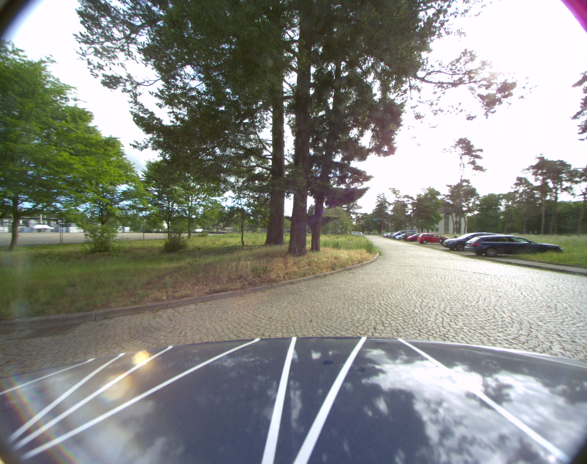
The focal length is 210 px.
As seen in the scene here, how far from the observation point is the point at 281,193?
6480 millimetres

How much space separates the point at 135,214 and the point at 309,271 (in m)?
19.9

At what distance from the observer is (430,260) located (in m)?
12.5

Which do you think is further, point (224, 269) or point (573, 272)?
point (573, 272)

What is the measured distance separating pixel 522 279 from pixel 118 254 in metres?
18.3

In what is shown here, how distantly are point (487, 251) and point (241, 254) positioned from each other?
52.4 feet

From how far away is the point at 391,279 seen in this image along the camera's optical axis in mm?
7564

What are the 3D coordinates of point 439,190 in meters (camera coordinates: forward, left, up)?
(72.99, -51.22, 15.49)

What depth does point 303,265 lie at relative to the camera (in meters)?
7.96

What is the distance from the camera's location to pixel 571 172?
158 feet

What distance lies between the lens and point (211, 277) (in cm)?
630

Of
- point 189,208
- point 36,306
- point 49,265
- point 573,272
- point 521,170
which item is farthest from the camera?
point 521,170

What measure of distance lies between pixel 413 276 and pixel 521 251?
11.2 metres

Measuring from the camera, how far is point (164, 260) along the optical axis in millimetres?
9233

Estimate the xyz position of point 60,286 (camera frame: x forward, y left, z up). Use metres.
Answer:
(4.92, 5.58, -1.24)

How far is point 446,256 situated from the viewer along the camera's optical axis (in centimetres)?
1537

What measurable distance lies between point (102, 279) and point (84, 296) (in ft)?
4.62

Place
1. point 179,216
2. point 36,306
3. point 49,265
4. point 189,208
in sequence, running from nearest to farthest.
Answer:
point 36,306 < point 49,265 < point 189,208 < point 179,216

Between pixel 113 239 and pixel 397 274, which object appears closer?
pixel 397 274

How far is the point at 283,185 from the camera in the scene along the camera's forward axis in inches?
265

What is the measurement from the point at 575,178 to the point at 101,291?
80574mm

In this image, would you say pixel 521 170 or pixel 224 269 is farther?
pixel 521 170

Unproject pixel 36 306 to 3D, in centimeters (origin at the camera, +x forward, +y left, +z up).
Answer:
(386, 483, -135)
